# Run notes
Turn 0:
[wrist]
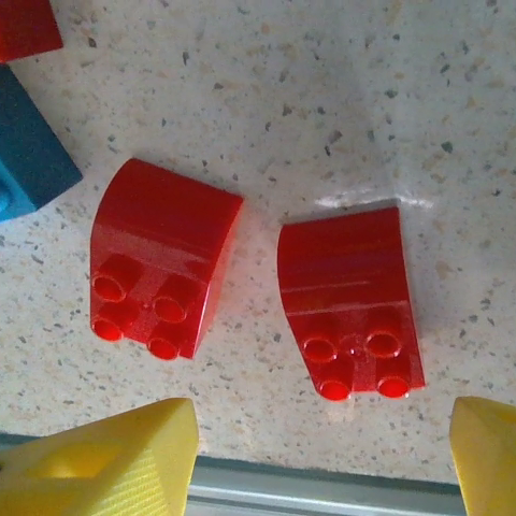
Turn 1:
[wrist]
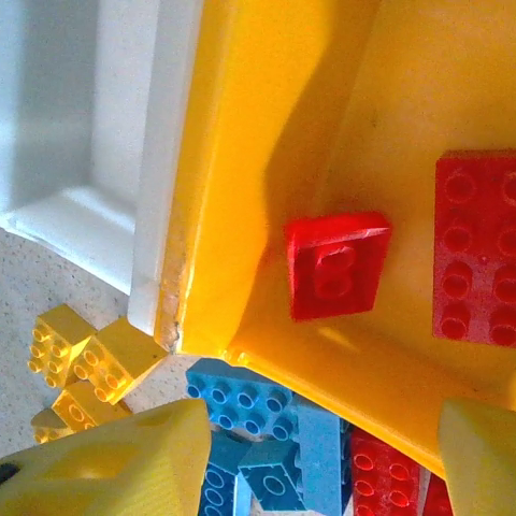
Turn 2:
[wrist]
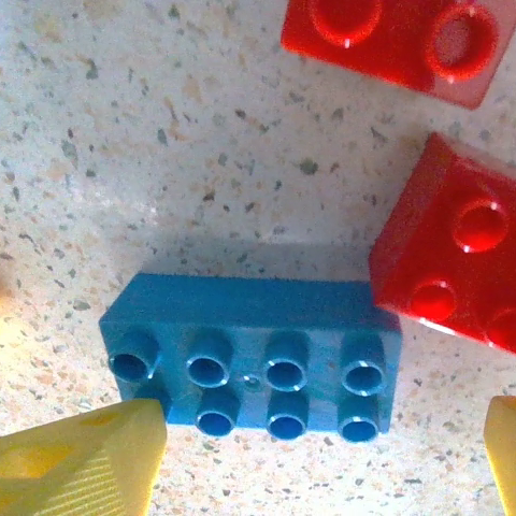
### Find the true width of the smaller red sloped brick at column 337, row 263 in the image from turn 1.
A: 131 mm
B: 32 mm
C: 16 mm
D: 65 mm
B

